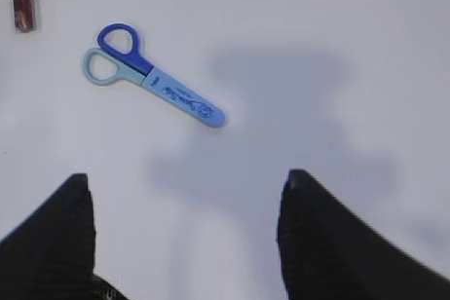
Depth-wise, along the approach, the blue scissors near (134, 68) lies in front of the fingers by 9.6 inches.
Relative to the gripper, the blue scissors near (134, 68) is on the left.
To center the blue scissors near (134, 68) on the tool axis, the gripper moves 1.3 inches left and 2.7 inches down.
